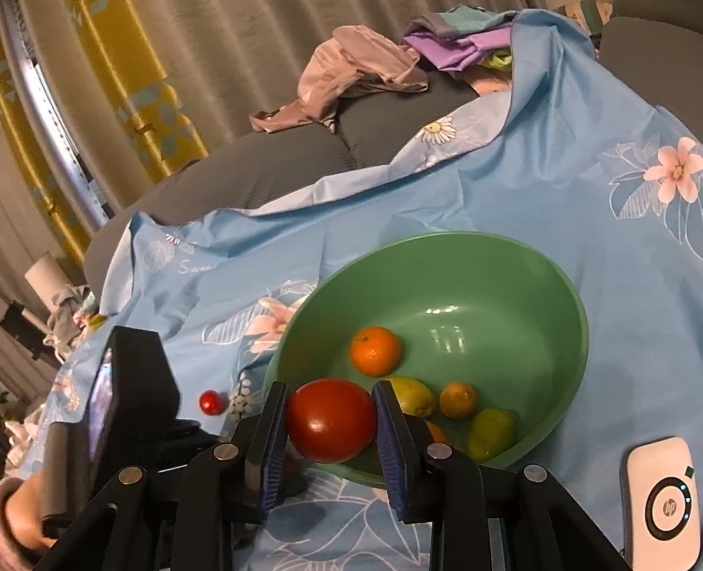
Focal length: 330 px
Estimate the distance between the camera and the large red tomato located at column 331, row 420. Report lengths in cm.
9.6 cm.

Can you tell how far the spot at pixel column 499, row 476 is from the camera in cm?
6.6 cm.

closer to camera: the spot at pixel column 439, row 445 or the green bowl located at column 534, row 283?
The spot at pixel column 439, row 445.

